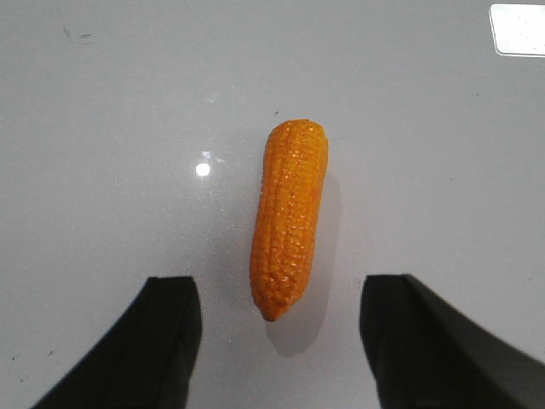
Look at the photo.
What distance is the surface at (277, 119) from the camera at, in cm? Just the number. 34
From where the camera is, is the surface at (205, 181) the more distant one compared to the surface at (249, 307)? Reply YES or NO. YES.
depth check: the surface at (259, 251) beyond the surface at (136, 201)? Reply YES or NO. NO.
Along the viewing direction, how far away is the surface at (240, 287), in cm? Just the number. 28
